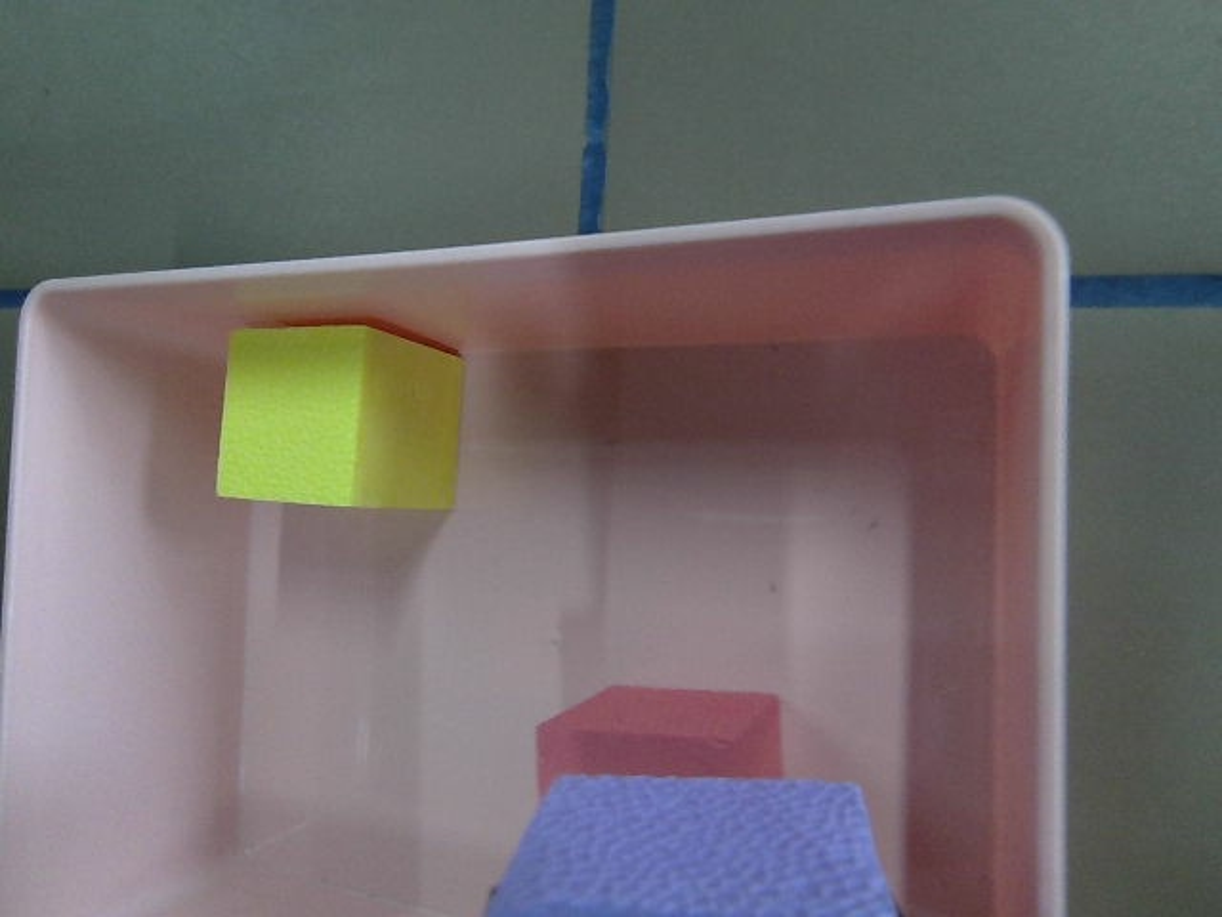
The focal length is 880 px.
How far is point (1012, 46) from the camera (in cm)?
28.3
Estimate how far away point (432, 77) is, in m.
0.370
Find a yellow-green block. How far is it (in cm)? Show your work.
Position in the image: (340, 411)
Endpoints: (224, 406), (458, 423)
Size in the image = √((458 - 224)² + (423 - 406)²) = 235 px
Actual size ≈ 8.4 cm
Distance from the camera = focal length · actual size / size in the image = 880 · 8.4 / 235 = 31.5 cm
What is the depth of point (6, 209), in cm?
47.1
